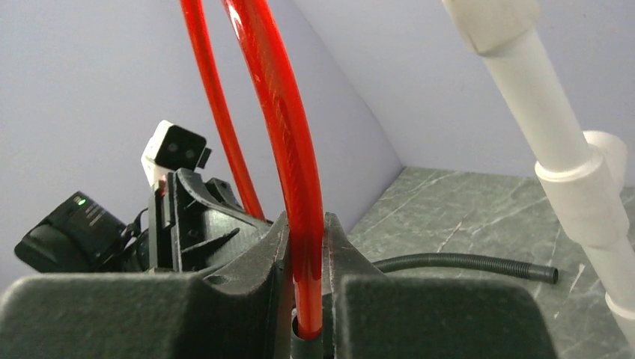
<question>Tell me the distance between the spot at (x=569, y=19) and the black corrugated hose located at (x=464, y=262).</question>
<answer>0.388 m.</answer>
<question>Which lies at the greater depth: the spot at (x=180, y=44) or the black corrugated hose located at (x=464, y=262)?</question>
<answer>The spot at (x=180, y=44).</answer>
<question>Tell which is farther away: the spot at (x=569, y=19) or the spot at (x=441, y=37).</question>
<answer>The spot at (x=441, y=37).</answer>
<question>Tell me the distance from the camera to the spot at (x=417, y=161).</question>
<answer>0.909 m.</answer>
<question>Estimate depth: the spot at (x=43, y=72).</question>
<answer>0.589 m.</answer>
<question>what is distance between the spot at (x=507, y=184) and the spot at (x=43, y=72)</question>
<answer>0.916 m.</answer>
<question>Depth to the spot at (x=507, y=184), please.</question>
<answer>0.660 m.</answer>
<question>Tell me how far into the scene the spot at (x=362, y=240) sits, measured from the camera.</question>
<answer>0.814 m.</answer>
